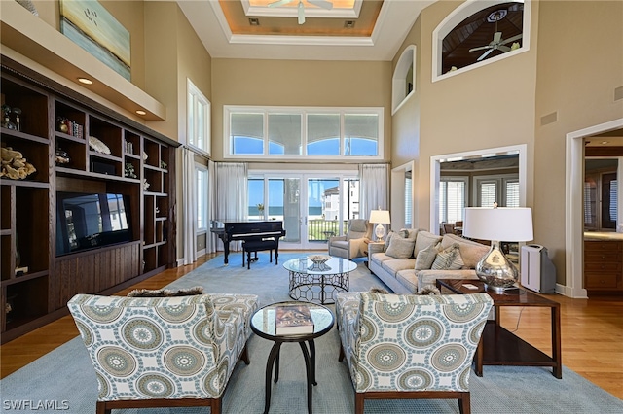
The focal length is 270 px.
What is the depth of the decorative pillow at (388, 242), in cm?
500.2
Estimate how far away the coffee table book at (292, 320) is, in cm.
182.4
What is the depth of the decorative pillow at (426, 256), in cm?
348.0
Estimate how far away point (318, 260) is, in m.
4.191
